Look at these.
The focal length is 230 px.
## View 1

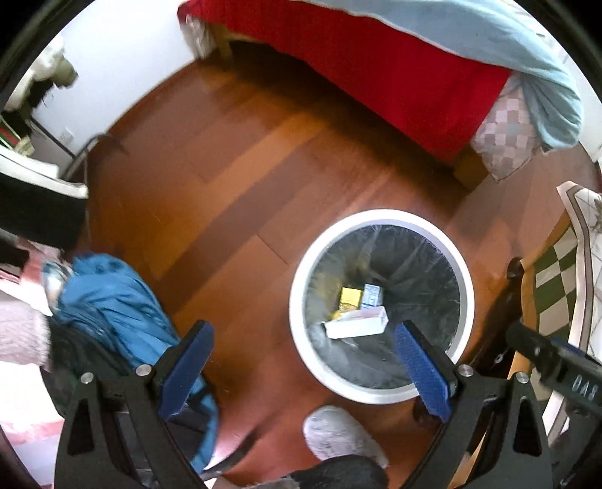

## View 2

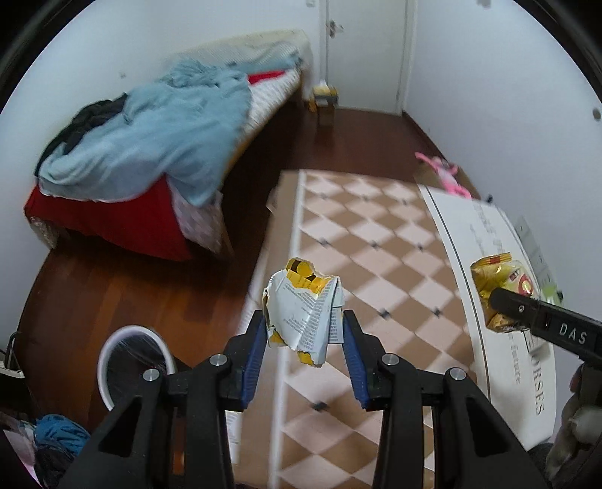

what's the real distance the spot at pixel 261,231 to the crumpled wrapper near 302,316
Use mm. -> About 891 mm, straight-line.
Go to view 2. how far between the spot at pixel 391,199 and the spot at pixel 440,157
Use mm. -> It comes to 1426 mm.
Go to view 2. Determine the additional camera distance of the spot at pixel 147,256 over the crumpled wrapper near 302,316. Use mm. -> The gap is 785 mm.
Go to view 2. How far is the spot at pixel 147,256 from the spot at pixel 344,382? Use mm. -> Approximately 1042 mm.
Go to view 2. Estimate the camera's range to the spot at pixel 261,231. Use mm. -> Looks like 987 mm.
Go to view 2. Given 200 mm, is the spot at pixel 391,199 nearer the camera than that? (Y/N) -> N
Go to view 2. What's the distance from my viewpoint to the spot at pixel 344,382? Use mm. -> It's 240 mm away.
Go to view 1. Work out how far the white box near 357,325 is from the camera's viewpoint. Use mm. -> 415 mm, roughly.
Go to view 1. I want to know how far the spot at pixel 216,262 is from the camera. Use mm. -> Estimated at 583 mm.
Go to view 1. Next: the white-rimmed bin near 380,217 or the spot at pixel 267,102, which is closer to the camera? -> The nearer one is the white-rimmed bin near 380,217.
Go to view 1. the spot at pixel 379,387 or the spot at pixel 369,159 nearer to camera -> The spot at pixel 379,387 sits closer.
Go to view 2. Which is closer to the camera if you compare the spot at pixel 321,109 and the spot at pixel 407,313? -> The spot at pixel 407,313 is in front.
